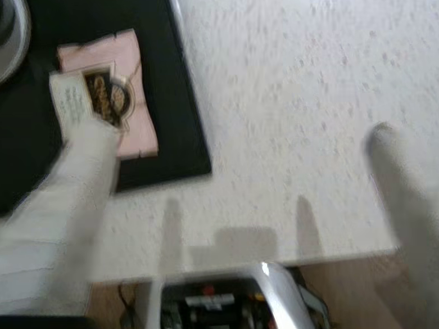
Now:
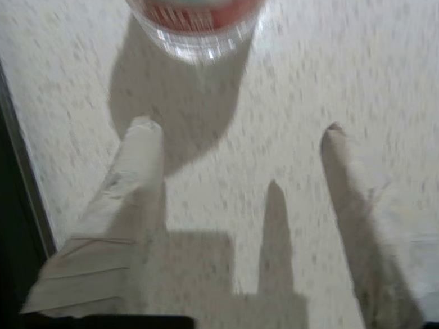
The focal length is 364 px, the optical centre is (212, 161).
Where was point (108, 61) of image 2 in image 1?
out of view
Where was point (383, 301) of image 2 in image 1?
on the gripper
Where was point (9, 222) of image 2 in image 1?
[155, 20]
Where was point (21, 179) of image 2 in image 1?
out of view
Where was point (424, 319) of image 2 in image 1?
on the gripper
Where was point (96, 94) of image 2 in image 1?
out of view
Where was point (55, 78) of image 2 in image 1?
out of view
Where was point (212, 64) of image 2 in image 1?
out of view
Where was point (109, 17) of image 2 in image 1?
out of view
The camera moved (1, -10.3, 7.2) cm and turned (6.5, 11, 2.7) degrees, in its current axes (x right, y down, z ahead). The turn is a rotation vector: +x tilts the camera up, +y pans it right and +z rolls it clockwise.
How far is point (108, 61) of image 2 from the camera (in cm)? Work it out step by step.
In image 1: out of view, so can't triangulate
Estimated depth ≈ 18.7 cm
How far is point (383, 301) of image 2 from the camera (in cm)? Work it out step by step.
In image 1: it moves with the camera, so can't triangulate
Estimated depth ≈ 8.1 cm
